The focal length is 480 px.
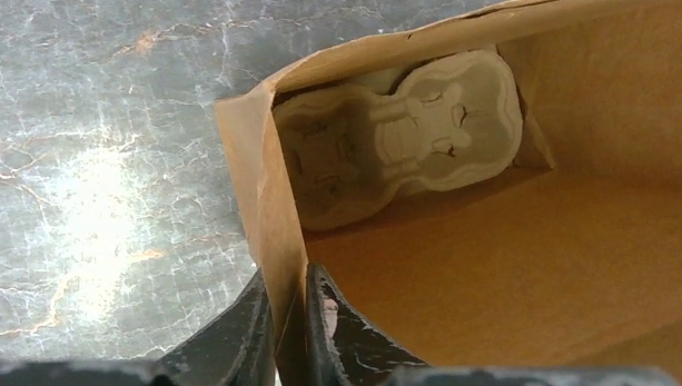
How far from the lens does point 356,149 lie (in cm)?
37.8

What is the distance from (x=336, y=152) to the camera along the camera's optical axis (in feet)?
1.23

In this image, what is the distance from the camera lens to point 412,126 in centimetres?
38.1

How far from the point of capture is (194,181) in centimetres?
38.9

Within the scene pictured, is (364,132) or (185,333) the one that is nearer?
(364,132)

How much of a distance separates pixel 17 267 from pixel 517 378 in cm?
42.1

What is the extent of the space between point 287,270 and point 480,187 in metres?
0.28

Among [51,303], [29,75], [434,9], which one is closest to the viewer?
[29,75]

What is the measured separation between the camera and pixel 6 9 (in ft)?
1.09

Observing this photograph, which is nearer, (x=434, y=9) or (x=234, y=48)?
(x=234, y=48)

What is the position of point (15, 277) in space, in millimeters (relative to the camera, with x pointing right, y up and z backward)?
(-259, -67, -355)

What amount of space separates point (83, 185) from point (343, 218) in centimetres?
20.6

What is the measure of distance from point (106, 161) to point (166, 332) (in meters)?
0.15

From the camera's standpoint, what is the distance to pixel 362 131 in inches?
14.80

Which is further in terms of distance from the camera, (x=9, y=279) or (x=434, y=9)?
(x=434, y=9)

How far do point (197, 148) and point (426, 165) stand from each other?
0.18 metres

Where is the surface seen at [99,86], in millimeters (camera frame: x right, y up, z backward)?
(-186, 82, -357)

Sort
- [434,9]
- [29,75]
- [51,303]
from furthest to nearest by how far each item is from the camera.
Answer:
[434,9] → [51,303] → [29,75]

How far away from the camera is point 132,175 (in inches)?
14.70

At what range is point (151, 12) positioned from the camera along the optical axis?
0.36m

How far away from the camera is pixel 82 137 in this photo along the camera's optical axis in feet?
1.18

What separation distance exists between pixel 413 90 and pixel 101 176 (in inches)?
9.93

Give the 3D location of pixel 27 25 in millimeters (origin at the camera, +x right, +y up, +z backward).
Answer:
(-230, 124, -337)
